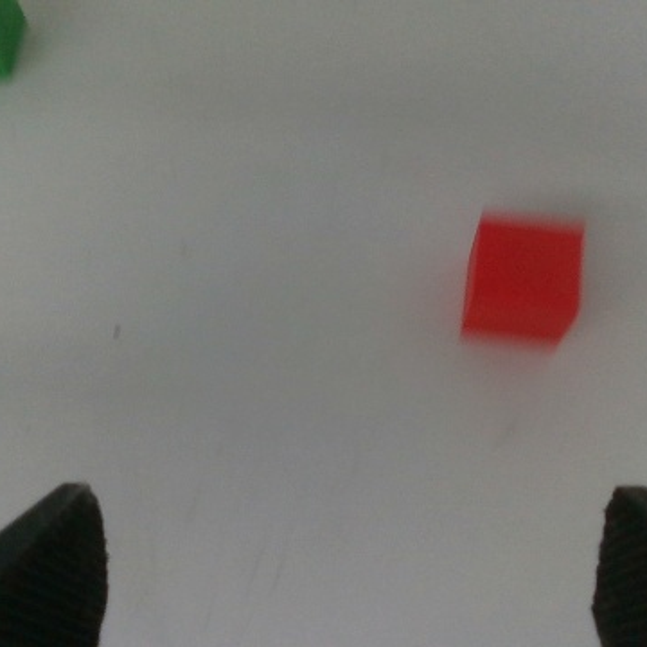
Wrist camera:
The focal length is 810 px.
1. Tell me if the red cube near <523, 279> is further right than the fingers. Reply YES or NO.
YES.
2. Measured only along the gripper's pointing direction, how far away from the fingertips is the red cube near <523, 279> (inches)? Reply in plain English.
The red cube near <523, 279>: 10.4 inches.
